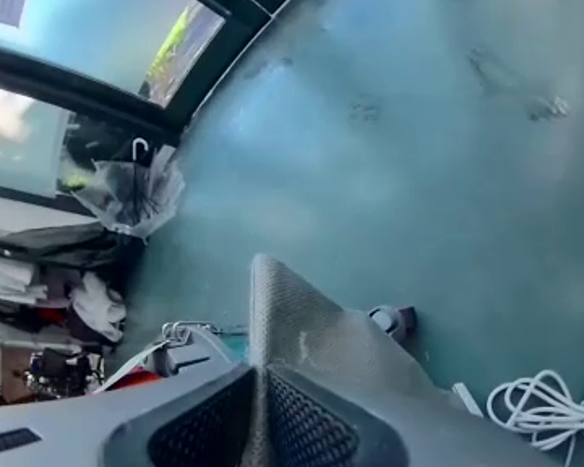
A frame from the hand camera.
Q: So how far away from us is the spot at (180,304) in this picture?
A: 88.0cm.
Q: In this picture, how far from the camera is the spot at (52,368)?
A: 151.0cm.
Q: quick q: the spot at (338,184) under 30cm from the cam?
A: No.
